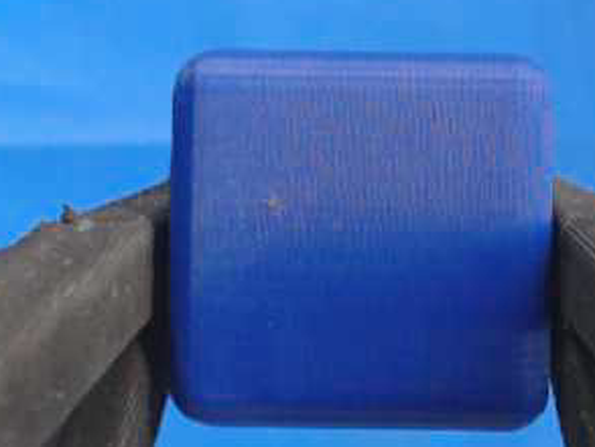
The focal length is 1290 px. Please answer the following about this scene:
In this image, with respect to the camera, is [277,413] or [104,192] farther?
[104,192]

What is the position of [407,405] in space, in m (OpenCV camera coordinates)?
(0.012, 0.020, 0.144)

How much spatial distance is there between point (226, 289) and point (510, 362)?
32 millimetres

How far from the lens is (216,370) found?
0.144 metres

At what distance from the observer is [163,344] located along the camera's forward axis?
6.10 inches

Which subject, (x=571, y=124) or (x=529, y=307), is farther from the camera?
(x=571, y=124)

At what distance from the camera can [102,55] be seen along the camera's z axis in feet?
1.302

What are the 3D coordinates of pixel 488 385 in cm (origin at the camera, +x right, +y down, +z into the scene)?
(2.1, 1.8, 14.3)

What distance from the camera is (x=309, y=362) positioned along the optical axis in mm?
144

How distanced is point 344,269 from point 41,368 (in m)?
0.042

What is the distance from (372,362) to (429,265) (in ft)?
0.041

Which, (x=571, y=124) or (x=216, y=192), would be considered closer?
(x=216, y=192)

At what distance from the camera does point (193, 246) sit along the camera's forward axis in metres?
0.144

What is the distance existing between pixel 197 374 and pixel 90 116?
0.856ft

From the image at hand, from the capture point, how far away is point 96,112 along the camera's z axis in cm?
39.5

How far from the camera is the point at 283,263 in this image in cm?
14.4

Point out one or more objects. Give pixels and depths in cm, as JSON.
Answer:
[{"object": "block", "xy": [362, 236], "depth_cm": 14.4}]

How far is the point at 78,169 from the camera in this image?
0.393 m
